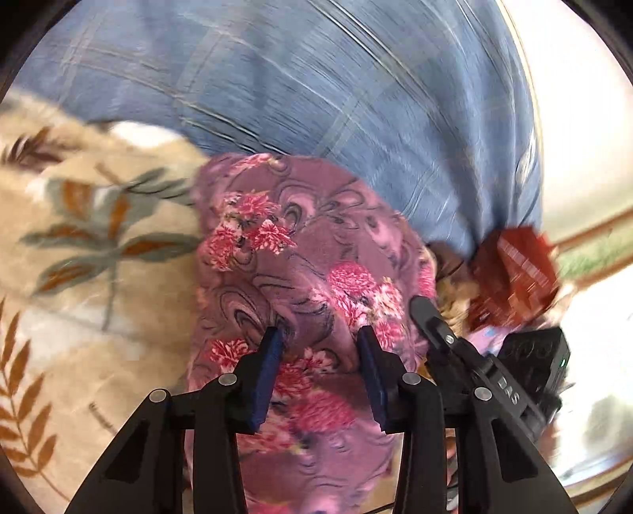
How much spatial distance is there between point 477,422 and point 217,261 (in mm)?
144

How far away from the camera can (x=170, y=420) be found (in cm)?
6.2

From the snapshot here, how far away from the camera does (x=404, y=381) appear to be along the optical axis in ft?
0.255

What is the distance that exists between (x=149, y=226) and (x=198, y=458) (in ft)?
0.493

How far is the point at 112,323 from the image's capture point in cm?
10.7

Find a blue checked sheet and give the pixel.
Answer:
(336, 99)

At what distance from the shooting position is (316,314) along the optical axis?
11.9cm

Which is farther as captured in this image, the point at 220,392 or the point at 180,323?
the point at 180,323

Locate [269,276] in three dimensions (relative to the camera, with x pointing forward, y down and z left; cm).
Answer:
(12.4, 0.4, 2.5)

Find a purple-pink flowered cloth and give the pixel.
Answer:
[300,253]

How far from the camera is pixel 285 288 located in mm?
121

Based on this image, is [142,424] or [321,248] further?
[321,248]

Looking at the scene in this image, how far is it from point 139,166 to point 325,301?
16.8 centimetres

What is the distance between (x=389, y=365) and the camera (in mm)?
92

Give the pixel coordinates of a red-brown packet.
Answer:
(514, 273)

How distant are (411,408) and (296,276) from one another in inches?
3.18

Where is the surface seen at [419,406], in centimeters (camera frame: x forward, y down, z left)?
(6.4, 4.4, -3.2)

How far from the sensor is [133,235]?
129 millimetres

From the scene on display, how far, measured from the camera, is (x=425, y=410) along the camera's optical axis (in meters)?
0.062

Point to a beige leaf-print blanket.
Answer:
(91, 237)

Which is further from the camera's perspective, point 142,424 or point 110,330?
point 110,330
